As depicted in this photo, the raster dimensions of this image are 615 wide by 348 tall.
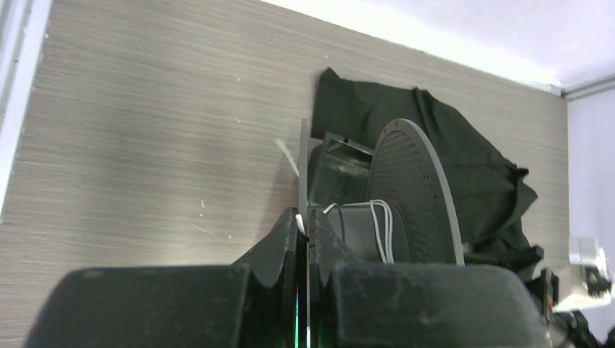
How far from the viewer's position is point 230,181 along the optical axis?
1.655 ft

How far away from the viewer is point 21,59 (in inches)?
16.84

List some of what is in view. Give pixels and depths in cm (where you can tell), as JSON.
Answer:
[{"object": "thin white cord", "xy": [381, 229]}, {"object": "crumpled black cloth", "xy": [479, 174], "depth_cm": 60.9}]

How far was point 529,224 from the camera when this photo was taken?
72.0 cm

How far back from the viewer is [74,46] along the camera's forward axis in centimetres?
44.8

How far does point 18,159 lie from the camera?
41.3cm

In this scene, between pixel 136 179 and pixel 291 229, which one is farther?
pixel 136 179

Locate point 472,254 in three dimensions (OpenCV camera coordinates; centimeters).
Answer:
(33.5, 15.8, 63.1)

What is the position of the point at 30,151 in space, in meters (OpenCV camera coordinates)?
(-0.374, -0.033, 0.419)

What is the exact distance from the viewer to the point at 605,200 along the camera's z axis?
0.726 meters

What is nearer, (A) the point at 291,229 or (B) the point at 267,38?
(A) the point at 291,229

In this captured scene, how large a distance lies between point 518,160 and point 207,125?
0.693m

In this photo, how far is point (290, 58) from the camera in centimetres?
56.0

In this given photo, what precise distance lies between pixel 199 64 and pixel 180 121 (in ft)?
0.327

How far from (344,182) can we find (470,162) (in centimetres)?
26.0

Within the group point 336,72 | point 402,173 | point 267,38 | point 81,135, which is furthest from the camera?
point 336,72

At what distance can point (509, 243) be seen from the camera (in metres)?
0.600

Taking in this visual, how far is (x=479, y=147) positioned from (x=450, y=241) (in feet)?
1.861
